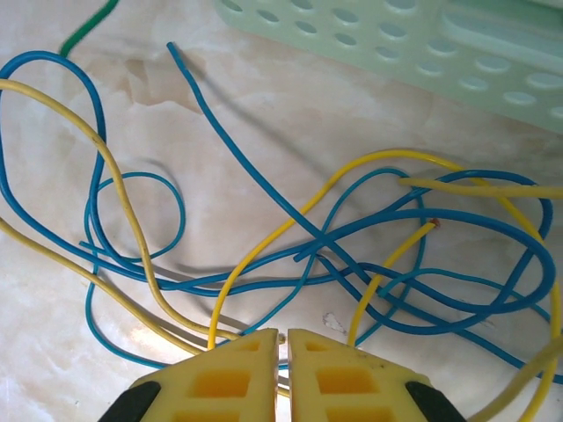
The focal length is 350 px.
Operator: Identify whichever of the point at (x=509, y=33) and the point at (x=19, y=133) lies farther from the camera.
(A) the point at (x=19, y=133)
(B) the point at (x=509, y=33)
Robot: (A)
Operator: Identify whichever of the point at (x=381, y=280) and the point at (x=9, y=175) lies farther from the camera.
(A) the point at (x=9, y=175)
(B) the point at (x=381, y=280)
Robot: (A)
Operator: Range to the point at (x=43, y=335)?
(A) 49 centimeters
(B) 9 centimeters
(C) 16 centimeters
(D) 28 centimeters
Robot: (C)
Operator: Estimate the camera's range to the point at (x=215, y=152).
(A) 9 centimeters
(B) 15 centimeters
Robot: (B)
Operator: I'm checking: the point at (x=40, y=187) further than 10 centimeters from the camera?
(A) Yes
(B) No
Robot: (A)
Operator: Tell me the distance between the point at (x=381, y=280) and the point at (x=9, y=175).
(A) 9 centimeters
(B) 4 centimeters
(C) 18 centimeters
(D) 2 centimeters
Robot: (C)
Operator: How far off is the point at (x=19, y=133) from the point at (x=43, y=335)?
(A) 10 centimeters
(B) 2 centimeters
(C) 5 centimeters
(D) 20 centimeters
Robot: (A)
